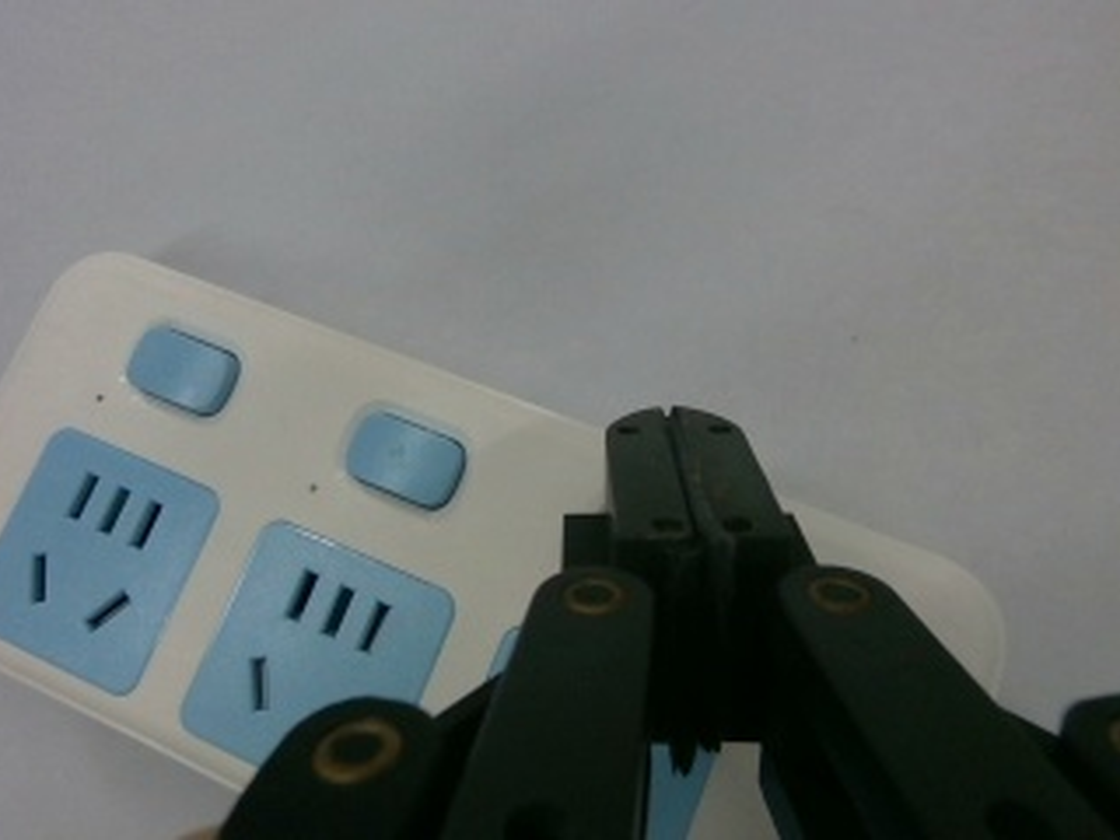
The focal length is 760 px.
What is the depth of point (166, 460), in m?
0.123
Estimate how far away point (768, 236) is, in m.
0.154
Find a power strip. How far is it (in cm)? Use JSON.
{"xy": [236, 540], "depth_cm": 12.0}
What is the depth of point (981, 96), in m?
0.155
